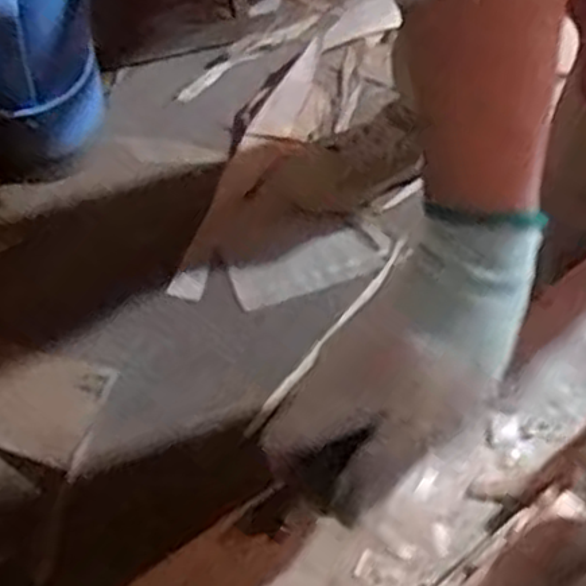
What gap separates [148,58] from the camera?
3.961 feet

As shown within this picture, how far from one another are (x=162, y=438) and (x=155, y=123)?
42.3cm

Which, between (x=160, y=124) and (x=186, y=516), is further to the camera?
(x=160, y=124)

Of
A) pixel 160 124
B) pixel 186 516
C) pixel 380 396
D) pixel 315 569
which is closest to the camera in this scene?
pixel 380 396

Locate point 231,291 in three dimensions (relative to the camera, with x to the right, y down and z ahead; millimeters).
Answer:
(-69, -3, 1018)

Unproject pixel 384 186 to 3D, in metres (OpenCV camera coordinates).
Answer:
(0.114, -0.132, 1.104)

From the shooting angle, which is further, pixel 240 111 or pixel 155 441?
pixel 240 111

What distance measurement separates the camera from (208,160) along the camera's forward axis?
1140mm

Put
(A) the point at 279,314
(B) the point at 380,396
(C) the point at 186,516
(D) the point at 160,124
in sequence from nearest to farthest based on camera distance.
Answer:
(B) the point at 380,396, (C) the point at 186,516, (A) the point at 279,314, (D) the point at 160,124

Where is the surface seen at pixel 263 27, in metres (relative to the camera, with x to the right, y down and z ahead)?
(-0.045, -0.392, 1.296)

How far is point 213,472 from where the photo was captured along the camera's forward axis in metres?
0.937

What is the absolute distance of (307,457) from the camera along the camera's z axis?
39.0 centimetres

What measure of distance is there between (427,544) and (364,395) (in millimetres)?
116

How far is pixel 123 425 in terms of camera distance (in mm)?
929

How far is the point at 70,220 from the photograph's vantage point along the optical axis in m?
1.039

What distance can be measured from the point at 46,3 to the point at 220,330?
389mm

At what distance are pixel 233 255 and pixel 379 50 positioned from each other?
1.362 ft

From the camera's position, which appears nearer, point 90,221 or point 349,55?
point 90,221

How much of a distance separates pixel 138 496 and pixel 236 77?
582 mm

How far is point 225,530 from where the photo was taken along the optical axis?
44.0cm

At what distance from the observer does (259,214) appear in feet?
3.565

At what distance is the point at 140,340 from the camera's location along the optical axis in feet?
3.202

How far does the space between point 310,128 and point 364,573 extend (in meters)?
0.793
